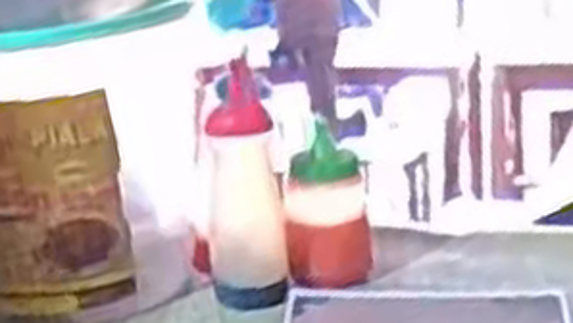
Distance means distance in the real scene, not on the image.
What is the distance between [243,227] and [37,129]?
0.592ft

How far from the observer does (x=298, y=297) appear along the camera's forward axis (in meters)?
1.053

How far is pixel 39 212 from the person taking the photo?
0.997m

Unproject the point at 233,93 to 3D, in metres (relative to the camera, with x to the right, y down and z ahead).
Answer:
(-0.040, -0.052, 1.042)

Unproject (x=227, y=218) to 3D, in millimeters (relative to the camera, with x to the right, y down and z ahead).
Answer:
(-45, 44, 1055)

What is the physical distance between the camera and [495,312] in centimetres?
101.4

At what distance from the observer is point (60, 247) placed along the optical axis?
1.010m

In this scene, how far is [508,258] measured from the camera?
1.102 metres

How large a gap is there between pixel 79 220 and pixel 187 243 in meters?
0.132

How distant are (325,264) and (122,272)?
160mm

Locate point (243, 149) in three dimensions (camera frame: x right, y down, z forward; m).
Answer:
(-0.033, -0.009, 1.050)

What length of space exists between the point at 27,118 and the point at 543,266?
41.1 centimetres

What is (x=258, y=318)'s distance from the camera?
1.023 m

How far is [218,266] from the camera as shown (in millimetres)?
1062

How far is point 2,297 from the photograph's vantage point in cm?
101.6

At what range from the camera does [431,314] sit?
3.373ft

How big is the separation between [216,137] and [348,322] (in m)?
0.172
